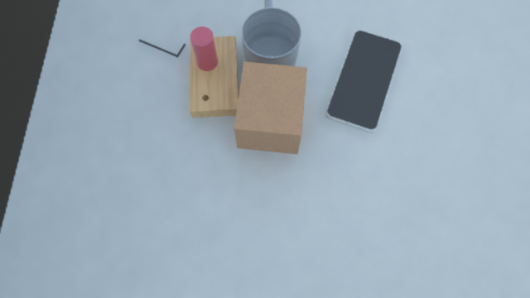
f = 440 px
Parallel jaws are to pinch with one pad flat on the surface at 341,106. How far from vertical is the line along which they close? approx. 0 degrees
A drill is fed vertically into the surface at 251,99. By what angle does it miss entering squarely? approx. 0 degrees
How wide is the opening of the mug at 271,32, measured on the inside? approx. 0.073 m
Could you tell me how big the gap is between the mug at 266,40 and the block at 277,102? approx. 0.008 m
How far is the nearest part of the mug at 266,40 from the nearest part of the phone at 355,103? approx. 0.060 m
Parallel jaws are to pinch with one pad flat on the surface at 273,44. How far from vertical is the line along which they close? approx. 0 degrees
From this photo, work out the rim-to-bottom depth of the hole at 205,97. approx. 0.014 m
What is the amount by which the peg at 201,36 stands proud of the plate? approx. 0.058 m
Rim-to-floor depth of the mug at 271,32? approx. 0.058 m
